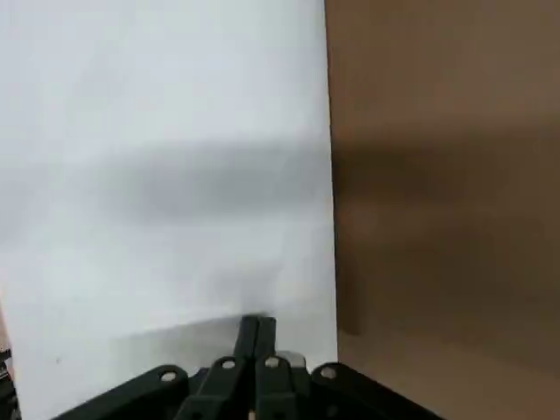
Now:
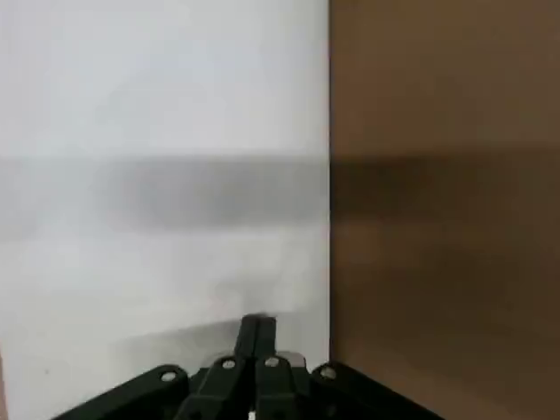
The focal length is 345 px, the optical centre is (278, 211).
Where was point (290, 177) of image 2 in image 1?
[298, 161]
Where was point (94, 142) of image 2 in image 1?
[108, 145]
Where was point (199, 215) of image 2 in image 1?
[213, 206]
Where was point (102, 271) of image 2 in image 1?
[127, 267]
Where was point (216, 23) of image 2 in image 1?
[213, 19]
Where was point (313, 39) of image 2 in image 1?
[308, 25]
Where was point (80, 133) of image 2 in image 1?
[94, 138]
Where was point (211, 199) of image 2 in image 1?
[224, 190]
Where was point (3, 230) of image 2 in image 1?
[32, 236]
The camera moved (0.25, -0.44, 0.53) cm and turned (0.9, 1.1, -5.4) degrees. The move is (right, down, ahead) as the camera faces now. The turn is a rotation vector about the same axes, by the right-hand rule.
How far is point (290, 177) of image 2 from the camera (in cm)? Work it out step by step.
Same point in image 1: (298, 161)
Lens distortion: small
Corrected for the turn = (298, 161) rotated by (-0.9, -1.1, 5.4) degrees = (296, 168)
Parallax in y = 168 - 177 = -9 px, too small to triangulate
Depth ≈ 16.3 cm
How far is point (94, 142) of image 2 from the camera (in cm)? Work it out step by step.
Same point in image 1: (108, 145)
Lens distortion: small
Corrected for the turn = (108, 145) rotated by (-0.9, -1.1, 5.4) degrees = (107, 134)
Parallax in x = 107 - 94 = 13 px
Pixels from centre = 107 - 278 = -171 px
Depth = (focal length · move right - pixels from centre · move ahead) / parallax = (345 · 0.25 - (-171) · 0.53) / 13 = (86.25 - (-90.63)) / 13 = 176.88 / 13 = 13.6 cm
